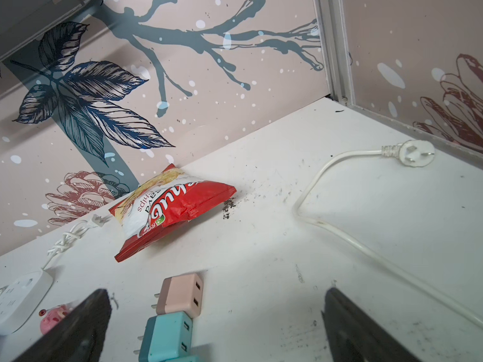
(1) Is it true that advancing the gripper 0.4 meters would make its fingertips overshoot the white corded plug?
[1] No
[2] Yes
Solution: [2]
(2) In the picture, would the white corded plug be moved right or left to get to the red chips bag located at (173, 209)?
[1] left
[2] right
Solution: [1]
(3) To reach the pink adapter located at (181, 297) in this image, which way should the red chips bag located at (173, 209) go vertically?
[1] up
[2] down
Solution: [2]
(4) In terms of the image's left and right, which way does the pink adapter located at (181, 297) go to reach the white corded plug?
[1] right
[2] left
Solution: [1]
